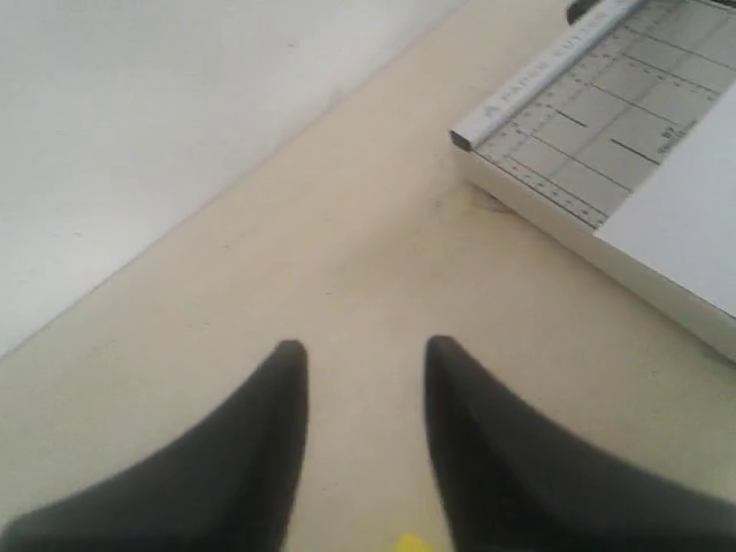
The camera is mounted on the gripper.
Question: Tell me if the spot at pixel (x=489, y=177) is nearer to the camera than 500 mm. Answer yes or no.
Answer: yes

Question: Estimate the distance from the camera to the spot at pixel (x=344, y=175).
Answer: Somewhere near 420 mm.

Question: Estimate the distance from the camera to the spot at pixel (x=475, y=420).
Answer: The camera is 82 mm from the spot at pixel (x=475, y=420).

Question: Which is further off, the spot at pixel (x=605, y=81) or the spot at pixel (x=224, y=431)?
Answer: The spot at pixel (x=605, y=81), it's more distant.

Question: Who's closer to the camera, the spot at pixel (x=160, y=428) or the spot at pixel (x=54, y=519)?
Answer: It looks like the spot at pixel (x=54, y=519) is nearer.

